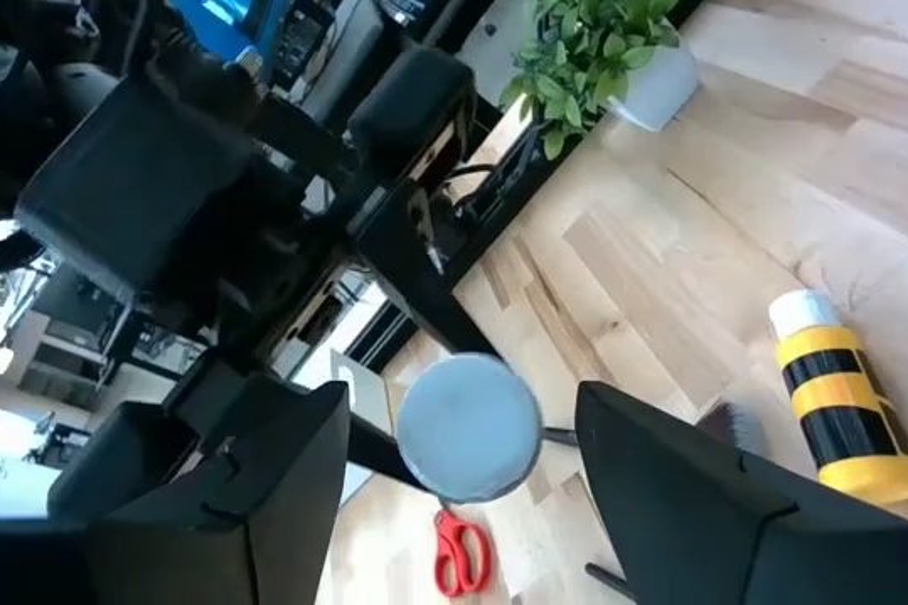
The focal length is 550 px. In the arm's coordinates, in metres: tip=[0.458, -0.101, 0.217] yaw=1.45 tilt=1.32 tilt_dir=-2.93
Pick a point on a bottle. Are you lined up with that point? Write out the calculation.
Bottle: pixel (861, 450)
Spot straight below the gripper: (466, 402)
Gap right in the image ≈ 0.023 m
Gap up in the image ≈ 0.052 m (measured parallel to the ground, though from here the point appears below the landing spot)
Image right, in the arm's axes = (cos(yaw), sin(yaw)) = (cos(1.45), sin(1.45)) = (0.121, 0.993)
Image up, in the arm's axes = (-sin(yaw), cos(yaw)) = (-0.993, 0.121)
Move = gap right × image right + gap up × image up = 0.023 × (0.121, 0.993) + 0.052 × (-0.993, 0.121) = (-0.049, 0.029) m
Goal = tip + move = (0.458, -0.101) + (-0.049, 0.029) = (0.409, -0.072) m
Distance to move = √((-0.049)² + 0.029²) = 0.057 m
Lined up (within 0.02 m)? 0.057 ≥ 0.02, so no
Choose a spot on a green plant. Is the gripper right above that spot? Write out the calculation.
Green plant: pixel (597, 41)
Spot straight below the gripper: (466, 402)
Gap right in the image ≈ 0.041 m
Gap up in the image ≈ 0.334 m
Image right, in the arm's axes = (cos(yaw), sin(yaw)) = (cos(1.45), sin(1.45)) = (0.121, 0.993)
Image up, in the arm's axes = (-sin(yaw), cos(yaw)) = (-0.993, 0.121)
Move = gap right × image right + gap up × image up = 0.041 × (0.121, 0.993) + 0.334 × (-0.993, 0.121) = (-0.327, 0.081) m
Goal = tip + move = (0.458, -0.101) + (-0.327, 0.081) = (0.131, -0.020) m
Distance to move = √((-0.327)² + 0.081²) = 0.337 m
Lined up (within 0.02 m)? 0.337 ≥ 0.02, so no
